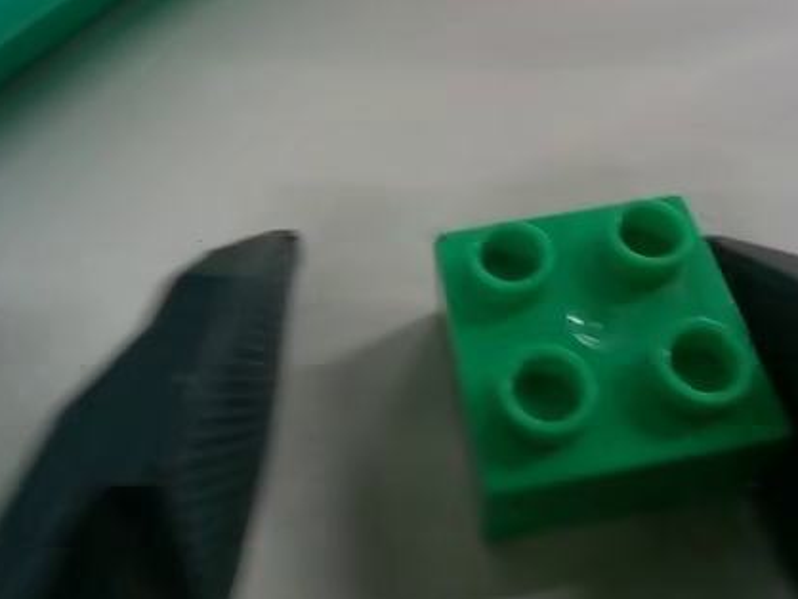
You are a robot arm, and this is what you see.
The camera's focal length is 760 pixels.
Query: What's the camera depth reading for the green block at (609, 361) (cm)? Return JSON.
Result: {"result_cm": 7.9}
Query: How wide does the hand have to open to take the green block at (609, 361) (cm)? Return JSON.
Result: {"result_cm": 3.1}
